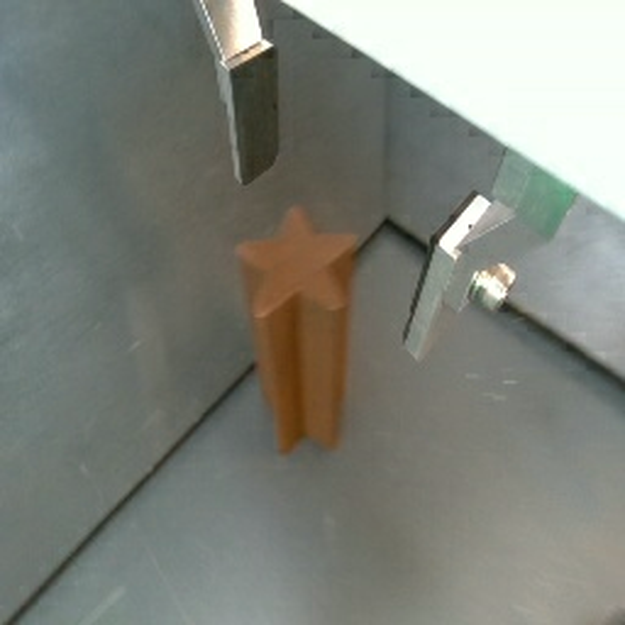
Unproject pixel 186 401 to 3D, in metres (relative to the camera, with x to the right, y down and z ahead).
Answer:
(-0.072, 0.040, 0.233)

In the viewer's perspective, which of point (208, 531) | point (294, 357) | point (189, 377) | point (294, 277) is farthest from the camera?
point (189, 377)

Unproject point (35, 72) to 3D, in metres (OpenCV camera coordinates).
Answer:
(-0.140, -0.095, 0.196)

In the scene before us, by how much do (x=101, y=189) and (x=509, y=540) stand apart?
0.875 feet

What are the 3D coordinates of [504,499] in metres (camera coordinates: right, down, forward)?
(0.113, 0.079, 0.216)

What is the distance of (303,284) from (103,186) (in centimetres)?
12.9

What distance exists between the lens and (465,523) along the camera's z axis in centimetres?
21.0

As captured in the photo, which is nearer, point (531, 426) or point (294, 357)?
point (294, 357)

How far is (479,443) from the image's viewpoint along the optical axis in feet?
0.77

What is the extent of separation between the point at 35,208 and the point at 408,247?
0.844 feet

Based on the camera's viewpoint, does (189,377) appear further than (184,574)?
Yes

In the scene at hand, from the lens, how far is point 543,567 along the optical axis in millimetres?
199

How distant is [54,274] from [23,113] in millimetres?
63

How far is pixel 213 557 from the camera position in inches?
8.10

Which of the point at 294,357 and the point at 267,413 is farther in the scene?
the point at 267,413

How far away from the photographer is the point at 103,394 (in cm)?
21.0

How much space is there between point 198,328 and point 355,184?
0.500ft

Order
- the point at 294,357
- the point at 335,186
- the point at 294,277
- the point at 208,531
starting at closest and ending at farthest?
the point at 294,277, the point at 294,357, the point at 208,531, the point at 335,186

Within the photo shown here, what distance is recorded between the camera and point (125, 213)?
21.8 centimetres

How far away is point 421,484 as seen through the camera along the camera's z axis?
0.22m

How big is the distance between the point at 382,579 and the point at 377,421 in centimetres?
6.9

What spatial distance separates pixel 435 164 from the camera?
0.30 meters

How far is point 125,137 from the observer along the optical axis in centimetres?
21.8
